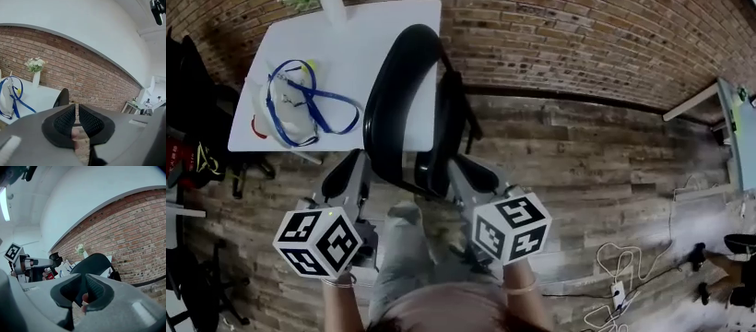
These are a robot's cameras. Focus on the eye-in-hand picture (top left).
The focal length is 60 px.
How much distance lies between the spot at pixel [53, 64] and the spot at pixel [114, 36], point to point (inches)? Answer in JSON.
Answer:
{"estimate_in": 39.6}
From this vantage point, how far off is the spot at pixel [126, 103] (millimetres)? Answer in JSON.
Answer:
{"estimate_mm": 1565}
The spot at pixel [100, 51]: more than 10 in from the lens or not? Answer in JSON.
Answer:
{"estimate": true}
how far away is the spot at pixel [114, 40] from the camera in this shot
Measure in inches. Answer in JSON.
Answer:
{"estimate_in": 27.6}
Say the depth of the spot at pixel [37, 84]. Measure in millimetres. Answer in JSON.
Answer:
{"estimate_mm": 535}
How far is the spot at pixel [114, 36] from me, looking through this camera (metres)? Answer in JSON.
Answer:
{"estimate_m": 0.680}
